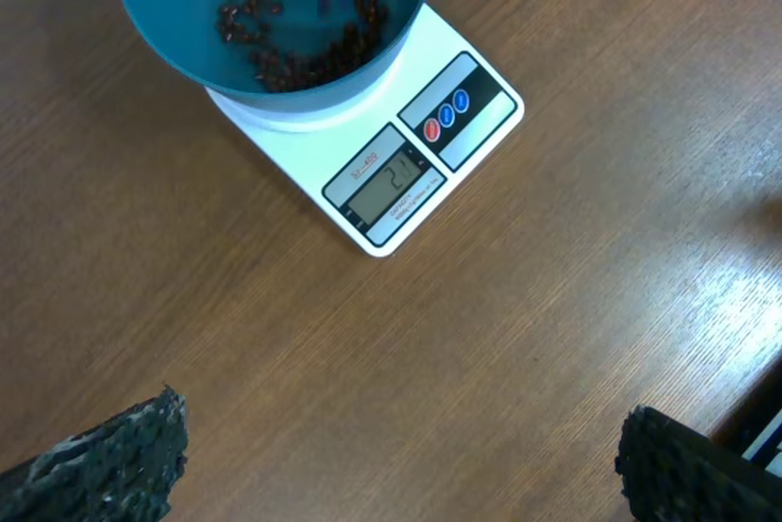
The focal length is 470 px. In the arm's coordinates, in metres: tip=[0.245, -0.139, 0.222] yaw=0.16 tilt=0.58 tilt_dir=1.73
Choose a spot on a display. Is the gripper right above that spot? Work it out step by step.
Display: at (398, 174)
Where the gripper would land: (410, 351)
Error right in the picture ≈ -0.008 m
Error up in the picture ≈ 0.119 m
Picture right, in the arm's axes = (cos(yaw), sin(yaw)) = (cos(0.16), sin(0.16)) = (0.987, 0.159)
Picture up, in the arm's axes = (-sin(yaw), cos(yaw)) = (-0.159, 0.987)
Move = error right × picture right + error up × picture up = -0.008 × (0.987, 0.159) + 0.119 × (-0.159, 0.987) = (-0.027, 0.116) m
Target = tip + move = (0.245, -0.139) + (-0.027, 0.116) = (0.218, -0.023) m
Distance to move = √((-0.027)² + 0.116²) = 0.119 m
Lined up (within 0.02 m)? 0.119 ≥ 0.02, so no
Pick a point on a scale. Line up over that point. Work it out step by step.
Scale: at (378, 152)
Where the gripper would land: (410, 351)
Error right in the picture ≈ -0.022 m
Error up in the picture ≈ 0.133 m
Picture right, in the arm's axes = (cos(yaw), sin(yaw)) = (cos(0.16), sin(0.16)) = (0.987, 0.159)
Picture up, in the arm's axes = (-sin(yaw), cos(yaw)) = (-0.159, 0.987)
Move = error right × picture right + error up × picture up = -0.022 × (0.987, 0.159) + 0.133 × (-0.159, 0.987) = (-0.043, 0.128) m
Target = tip + move = (0.245, -0.139) + (-0.043, 0.128) = (0.202, -0.011) m
Distance to move = √((-0.043)² + 0.128²) = 0.135 m
Lined up to begin with (within 0.02 m)? 0.135 ≥ 0.02, so no
